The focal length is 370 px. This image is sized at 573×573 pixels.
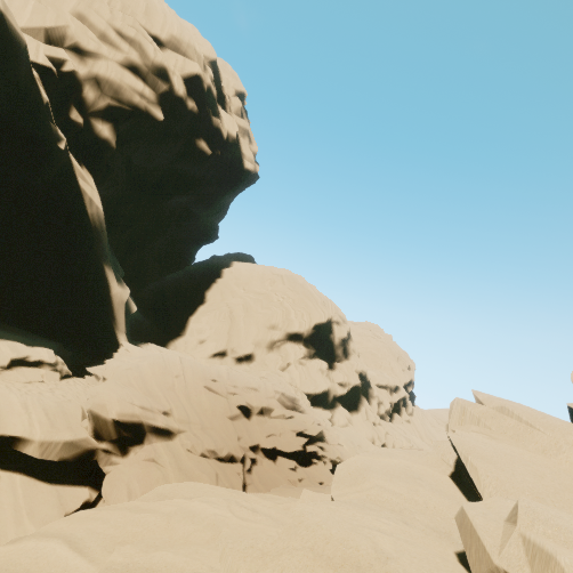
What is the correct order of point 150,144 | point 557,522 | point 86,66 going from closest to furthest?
point 557,522, point 86,66, point 150,144

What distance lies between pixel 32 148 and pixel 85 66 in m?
7.55

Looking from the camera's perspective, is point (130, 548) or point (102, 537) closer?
point (130, 548)

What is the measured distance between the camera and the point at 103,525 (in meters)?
4.71

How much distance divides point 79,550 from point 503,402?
217 inches

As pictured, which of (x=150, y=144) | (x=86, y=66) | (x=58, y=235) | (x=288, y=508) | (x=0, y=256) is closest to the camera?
(x=288, y=508)

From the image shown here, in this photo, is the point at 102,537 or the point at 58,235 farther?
the point at 58,235

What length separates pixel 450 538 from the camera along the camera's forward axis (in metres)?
3.17

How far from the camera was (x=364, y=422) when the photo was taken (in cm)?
3584

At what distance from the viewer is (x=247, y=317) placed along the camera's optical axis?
92.5 feet

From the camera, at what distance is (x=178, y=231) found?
3577 centimetres

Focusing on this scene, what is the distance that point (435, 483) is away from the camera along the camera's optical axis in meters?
4.15

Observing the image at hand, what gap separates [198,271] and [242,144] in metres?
18.2

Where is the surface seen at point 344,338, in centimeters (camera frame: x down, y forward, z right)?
(509, 3697, 557)

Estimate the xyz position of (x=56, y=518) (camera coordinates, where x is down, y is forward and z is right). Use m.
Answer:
(6.20, 9.55, -6.18)

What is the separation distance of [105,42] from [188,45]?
10.2 metres

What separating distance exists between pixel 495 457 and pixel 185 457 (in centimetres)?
1190

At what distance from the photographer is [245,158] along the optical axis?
4167 cm

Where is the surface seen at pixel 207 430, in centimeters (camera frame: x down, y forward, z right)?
(608, 1545, -341)

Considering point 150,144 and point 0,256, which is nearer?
point 0,256

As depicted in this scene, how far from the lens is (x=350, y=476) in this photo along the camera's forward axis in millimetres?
4248

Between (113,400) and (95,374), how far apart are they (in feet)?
17.0

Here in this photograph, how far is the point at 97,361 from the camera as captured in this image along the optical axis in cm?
1779
